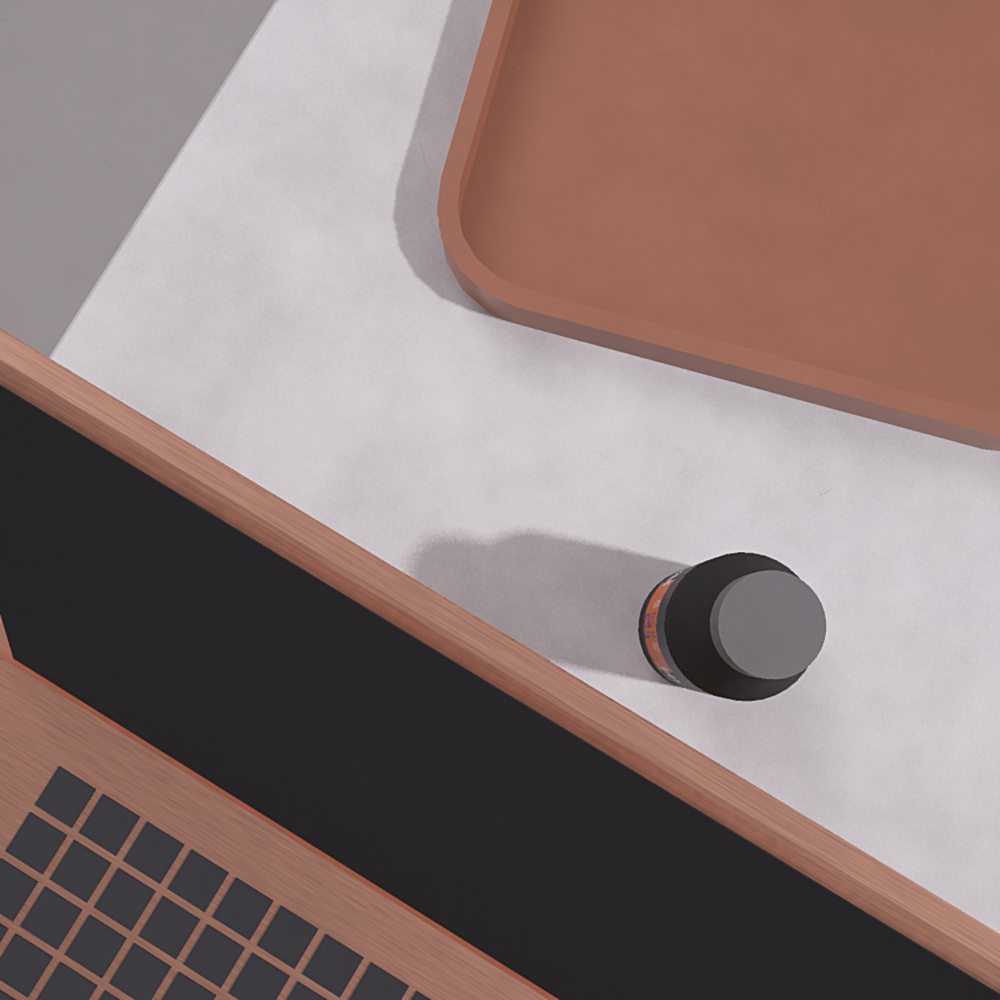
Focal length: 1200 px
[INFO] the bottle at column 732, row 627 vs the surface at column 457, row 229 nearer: the bottle at column 732, row 627
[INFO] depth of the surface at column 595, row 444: 46.4cm
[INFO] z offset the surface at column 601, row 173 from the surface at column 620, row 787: 20.6cm
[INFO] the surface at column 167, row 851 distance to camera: 43.3cm
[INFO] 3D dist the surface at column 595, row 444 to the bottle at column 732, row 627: 14.5cm
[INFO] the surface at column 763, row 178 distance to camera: 47.3cm
